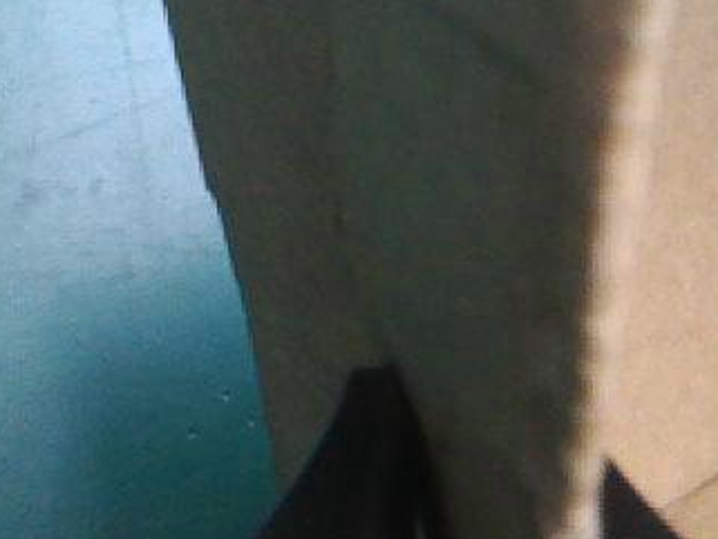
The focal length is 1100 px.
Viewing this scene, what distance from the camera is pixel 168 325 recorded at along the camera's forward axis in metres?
0.33

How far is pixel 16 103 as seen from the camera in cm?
32.2

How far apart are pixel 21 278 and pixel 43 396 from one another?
3.3 centimetres

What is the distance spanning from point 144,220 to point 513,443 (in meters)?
0.25

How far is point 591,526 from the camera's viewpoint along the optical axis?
3.32 inches

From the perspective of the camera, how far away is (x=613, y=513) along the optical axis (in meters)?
0.09

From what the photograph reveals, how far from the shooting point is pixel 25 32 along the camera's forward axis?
0.33 meters

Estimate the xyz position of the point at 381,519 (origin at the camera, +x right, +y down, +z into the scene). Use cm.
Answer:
(0.2, 1.9, 8.9)

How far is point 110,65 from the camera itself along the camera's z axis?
13.09 inches

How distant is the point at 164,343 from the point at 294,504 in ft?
0.79

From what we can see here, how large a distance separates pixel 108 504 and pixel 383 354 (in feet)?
0.71

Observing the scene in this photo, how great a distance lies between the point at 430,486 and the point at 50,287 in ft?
0.75

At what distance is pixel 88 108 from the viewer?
328 millimetres

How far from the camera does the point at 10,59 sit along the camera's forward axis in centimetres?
32.3

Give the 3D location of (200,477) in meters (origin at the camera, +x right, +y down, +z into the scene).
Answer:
(-0.043, 0.057, 0.320)

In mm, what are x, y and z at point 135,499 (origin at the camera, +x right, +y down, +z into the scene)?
(-60, 61, 315)

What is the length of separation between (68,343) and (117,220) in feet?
0.12

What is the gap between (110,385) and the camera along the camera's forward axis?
31.8 cm
